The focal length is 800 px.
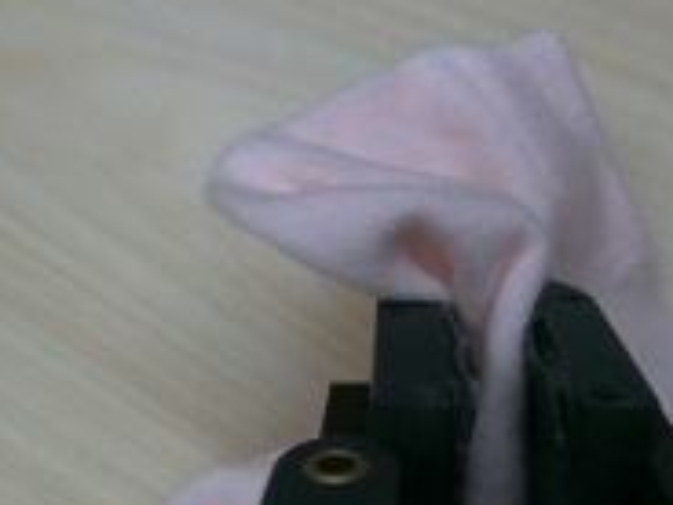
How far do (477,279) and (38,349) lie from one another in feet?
0.285

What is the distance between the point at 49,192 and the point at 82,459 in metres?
0.053

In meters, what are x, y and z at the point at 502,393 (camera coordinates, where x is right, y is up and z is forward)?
(0.019, -0.016, 0.087)

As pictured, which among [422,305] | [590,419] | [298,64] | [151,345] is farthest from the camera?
[298,64]

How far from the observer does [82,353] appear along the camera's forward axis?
14.4 centimetres

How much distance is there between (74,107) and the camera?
0.544 feet

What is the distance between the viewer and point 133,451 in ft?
0.445

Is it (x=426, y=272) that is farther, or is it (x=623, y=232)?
(x=623, y=232)

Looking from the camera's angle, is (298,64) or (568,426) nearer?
(568,426)

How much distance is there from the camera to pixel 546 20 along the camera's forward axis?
162 mm

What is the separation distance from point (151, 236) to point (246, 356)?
0.101 ft

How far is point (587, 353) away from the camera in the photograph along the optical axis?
0.266 ft

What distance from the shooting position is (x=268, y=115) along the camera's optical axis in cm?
16.0

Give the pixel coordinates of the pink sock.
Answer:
(495,199)

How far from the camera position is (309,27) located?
168 millimetres

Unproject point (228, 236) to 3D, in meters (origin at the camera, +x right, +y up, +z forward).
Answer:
(-0.020, 0.003, 0.150)

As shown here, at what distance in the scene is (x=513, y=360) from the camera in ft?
0.288
